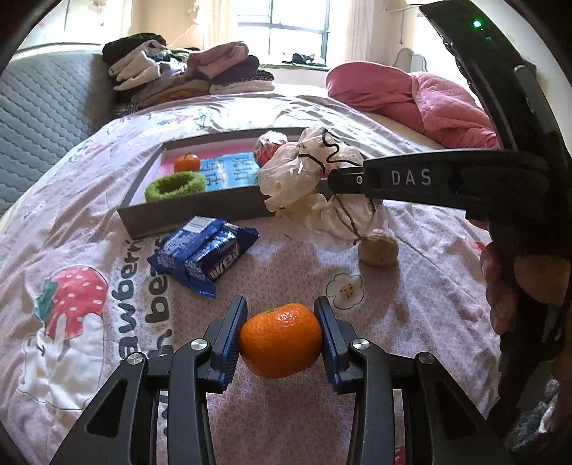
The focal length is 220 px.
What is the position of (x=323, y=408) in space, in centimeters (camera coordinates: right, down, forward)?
(2.3, 9.1, 9.7)

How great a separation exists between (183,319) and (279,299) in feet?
0.226

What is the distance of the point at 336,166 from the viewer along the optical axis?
14.8cm

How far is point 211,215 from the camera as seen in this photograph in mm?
203

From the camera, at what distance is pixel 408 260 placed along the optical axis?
0.179 meters

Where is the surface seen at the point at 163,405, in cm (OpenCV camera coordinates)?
(-7.0, 9.5, 9.0)

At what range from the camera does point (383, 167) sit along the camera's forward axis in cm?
7.9

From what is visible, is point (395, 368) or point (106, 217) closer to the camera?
point (395, 368)

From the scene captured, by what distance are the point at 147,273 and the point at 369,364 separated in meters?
0.172

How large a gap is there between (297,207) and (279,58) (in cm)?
326.1

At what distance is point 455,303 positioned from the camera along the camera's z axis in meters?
0.144

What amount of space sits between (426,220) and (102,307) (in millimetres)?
339

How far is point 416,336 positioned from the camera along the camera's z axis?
0.423ft

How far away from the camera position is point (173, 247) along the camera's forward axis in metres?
0.150

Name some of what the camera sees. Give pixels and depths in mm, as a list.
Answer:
- orange mandarin (281,339): 84 mm
- blue snack pack (203,250): 145 mm
- walnut (378,246): 160 mm

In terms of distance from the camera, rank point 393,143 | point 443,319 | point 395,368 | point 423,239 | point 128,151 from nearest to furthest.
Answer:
1. point 395,368
2. point 443,319
3. point 423,239
4. point 128,151
5. point 393,143

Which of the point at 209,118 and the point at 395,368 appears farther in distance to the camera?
the point at 209,118

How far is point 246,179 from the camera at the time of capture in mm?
268
